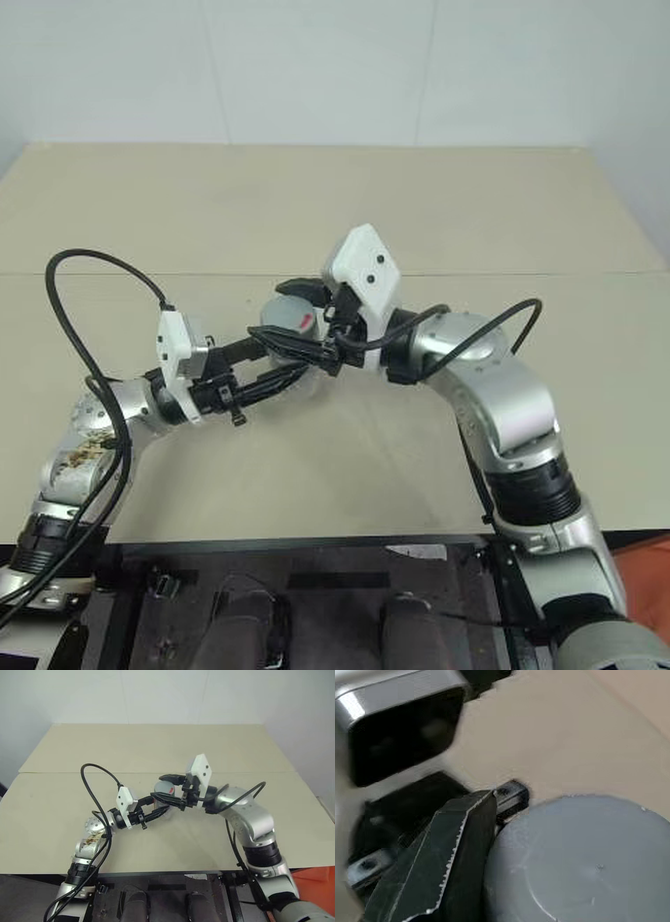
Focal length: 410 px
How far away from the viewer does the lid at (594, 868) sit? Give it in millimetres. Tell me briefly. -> The lid at (594, 868) sits about 79 mm away.
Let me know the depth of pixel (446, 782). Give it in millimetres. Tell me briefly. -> 169 mm, roughly.
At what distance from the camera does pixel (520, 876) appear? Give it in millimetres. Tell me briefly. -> Estimated at 80 mm.
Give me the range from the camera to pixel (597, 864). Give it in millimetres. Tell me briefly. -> Depth: 80 mm.
